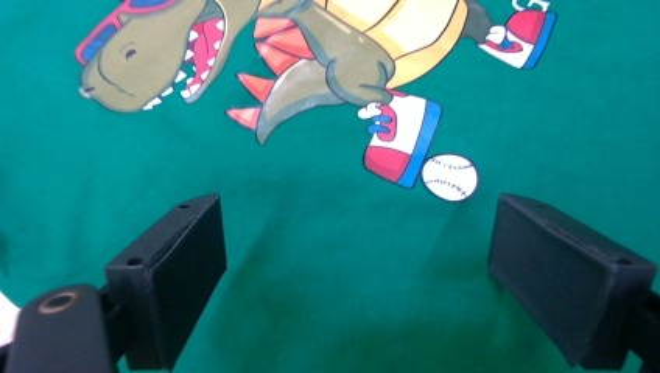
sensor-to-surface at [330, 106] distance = 11.2 cm
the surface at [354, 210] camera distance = 9.7 cm
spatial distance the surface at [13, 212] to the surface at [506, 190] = 15.6 cm
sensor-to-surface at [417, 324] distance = 7.8 cm
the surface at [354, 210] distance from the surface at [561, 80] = 7.8 cm
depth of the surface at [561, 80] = 10.5 cm
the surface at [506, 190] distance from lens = 9.4 cm
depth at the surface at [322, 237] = 9.5 cm
